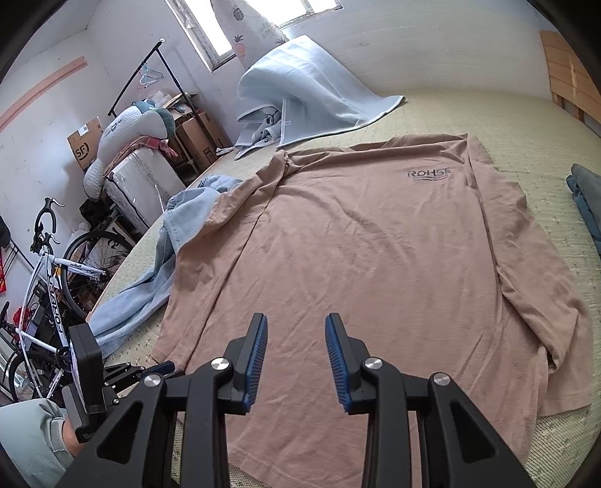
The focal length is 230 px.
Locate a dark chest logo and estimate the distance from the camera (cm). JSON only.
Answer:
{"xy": [428, 173], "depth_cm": 34.7}

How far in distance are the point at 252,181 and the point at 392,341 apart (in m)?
0.439

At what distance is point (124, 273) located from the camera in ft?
2.140

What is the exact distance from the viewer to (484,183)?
0.262 meters

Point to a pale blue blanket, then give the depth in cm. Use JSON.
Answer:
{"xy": [312, 83], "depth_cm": 68.5}

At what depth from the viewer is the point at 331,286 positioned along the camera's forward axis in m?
0.283

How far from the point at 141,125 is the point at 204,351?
1309mm

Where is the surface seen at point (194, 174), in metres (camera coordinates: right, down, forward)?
(-0.713, -0.588, 1.417)

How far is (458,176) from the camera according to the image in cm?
30.9

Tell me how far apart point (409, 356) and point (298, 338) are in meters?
0.125

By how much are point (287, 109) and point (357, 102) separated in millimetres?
299

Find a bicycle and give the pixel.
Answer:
(49,270)

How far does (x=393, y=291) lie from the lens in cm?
24.1

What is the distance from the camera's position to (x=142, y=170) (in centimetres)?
99.0

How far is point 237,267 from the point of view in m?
0.388

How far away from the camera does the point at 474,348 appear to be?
157 mm

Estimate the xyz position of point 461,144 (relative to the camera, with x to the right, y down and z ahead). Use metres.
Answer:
(0.343, -0.239, 0.344)

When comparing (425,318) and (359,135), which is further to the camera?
(359,135)

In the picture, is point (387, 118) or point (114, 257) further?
point (114, 257)

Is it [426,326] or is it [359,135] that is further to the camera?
[359,135]
